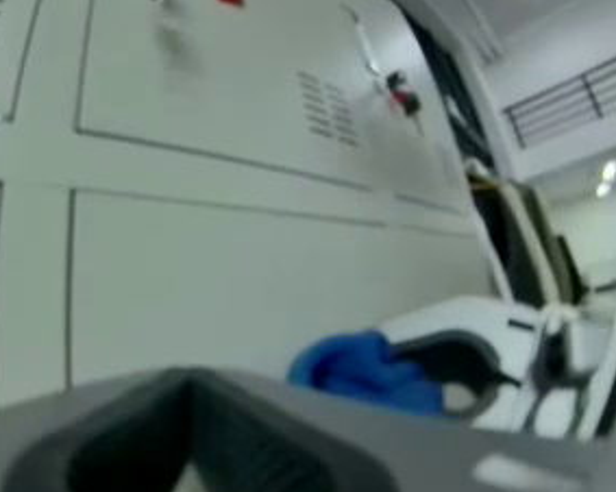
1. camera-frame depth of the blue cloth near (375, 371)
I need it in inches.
I'd say 6.6 inches.
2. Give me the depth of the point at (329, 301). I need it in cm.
The depth is 23.2 centimeters.
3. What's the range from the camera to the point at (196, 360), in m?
I'd say 0.150 meters.
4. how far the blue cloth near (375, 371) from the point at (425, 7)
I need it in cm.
It's about 472.0 centimeters.
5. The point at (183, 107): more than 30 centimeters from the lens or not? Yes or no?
no
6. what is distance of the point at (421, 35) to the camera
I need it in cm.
373.8 centimeters from the camera.
